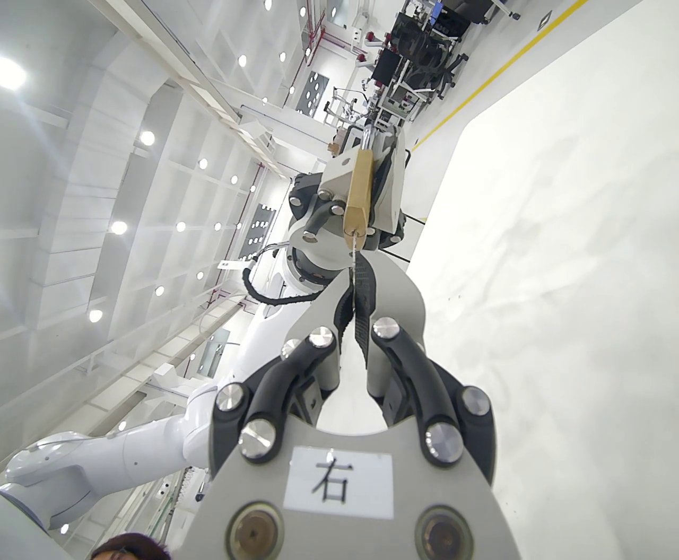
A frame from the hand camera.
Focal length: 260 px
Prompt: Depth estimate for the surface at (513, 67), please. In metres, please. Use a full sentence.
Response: From where the picture was taken, the surface at (513, 67) is about 1.902m away.

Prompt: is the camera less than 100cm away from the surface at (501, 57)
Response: no

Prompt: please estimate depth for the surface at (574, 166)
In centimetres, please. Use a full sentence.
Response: The surface at (574, 166) appears at a camera distance of 23.5cm.

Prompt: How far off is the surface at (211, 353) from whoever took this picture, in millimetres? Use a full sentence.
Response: The surface at (211, 353) lies at roughly 5523mm from the camera.

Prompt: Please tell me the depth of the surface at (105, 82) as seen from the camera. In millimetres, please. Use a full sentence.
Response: Seen from the camera, the surface at (105, 82) lies at a depth of 2379mm.

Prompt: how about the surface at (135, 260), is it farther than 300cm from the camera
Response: yes

